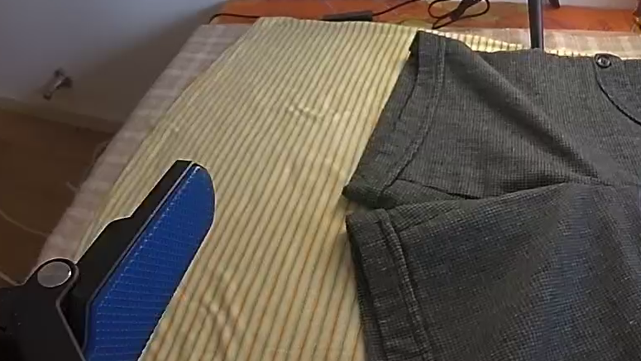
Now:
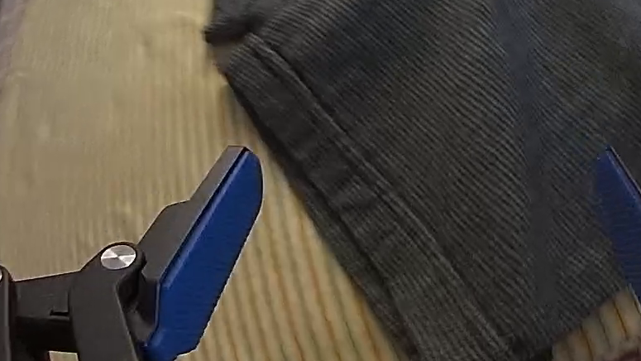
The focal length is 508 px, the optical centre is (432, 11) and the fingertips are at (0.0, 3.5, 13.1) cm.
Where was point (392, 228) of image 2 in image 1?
out of view
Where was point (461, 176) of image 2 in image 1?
out of view
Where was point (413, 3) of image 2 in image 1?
[503, 241]
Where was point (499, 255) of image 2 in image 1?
out of view
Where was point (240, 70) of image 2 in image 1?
[364, 229]
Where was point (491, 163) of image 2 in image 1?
out of view
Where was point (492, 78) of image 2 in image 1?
[532, 311]
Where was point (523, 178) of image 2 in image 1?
out of view
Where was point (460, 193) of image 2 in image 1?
out of view
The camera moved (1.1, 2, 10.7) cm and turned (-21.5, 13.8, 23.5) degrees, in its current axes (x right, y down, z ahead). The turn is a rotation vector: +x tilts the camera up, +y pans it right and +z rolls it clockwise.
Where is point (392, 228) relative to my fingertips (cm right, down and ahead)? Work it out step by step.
In image 1: out of view, so can't triangulate
Depth by eye ≈ 21.5 cm
Right of the camera ≈ -1.8 cm
Down from the camera ≈ 9.8 cm
Offset = (right, down, depth) - fingertips = (-1.8, 9.8, 21.5) - (0.0, 3.5, 13.1) = (-1.8, 6.3, 8.4) cm
Would closing now pinch that exact spot? no
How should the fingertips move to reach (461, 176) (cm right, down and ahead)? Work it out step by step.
In image 1: out of view, so can't triangulate
Depth by eye ≈ 21.9 cm
Right of the camera ≈ 1.3 cm
Down from the camera ≈ 7.4 cm
Offset = (right, down, depth) - fingertips = (1.3, 7.4, 21.9) - (0.0, 3.5, 13.1) = (1.3, 3.9, 8.8) cm
Would closing now pinch that exact spot? no
